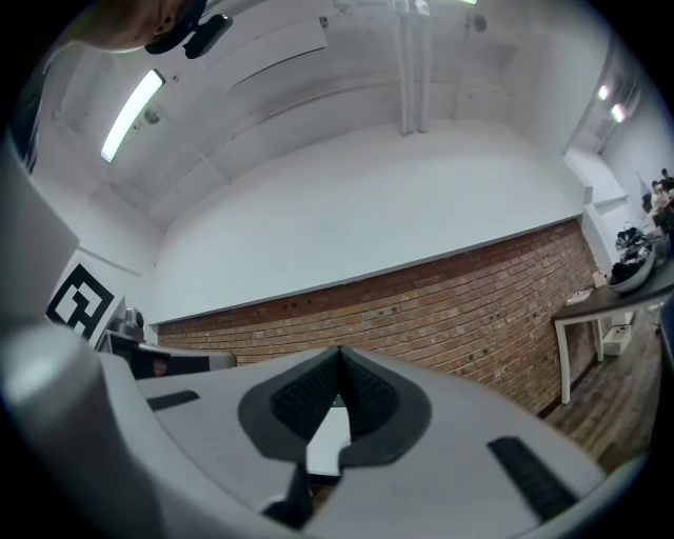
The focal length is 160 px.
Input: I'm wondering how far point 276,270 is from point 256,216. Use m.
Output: Approx. 0.670 m
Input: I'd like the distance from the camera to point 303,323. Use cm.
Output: Approx. 104.1 cm
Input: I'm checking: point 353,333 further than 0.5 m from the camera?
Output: Yes
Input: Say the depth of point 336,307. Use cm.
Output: Approx. 103.1 cm
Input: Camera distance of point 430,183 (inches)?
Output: Approx. 41.4 in
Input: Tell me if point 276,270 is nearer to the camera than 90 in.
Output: Yes
